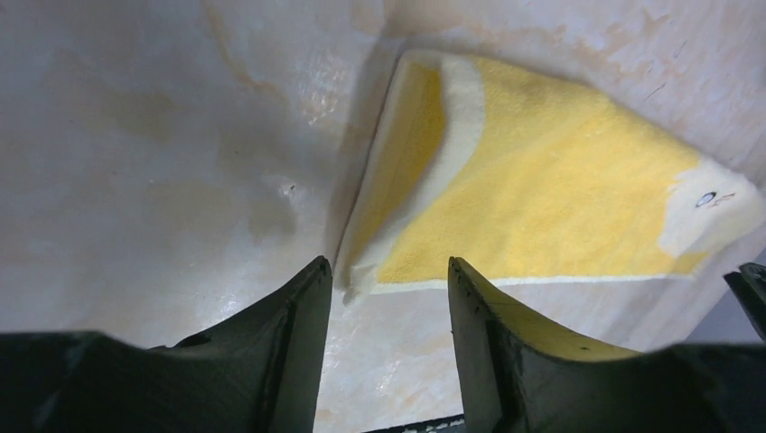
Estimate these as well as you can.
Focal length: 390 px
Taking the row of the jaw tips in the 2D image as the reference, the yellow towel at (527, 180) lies above it.
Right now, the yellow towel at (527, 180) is 98 mm from the gripper tips.
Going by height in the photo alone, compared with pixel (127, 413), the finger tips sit higher.
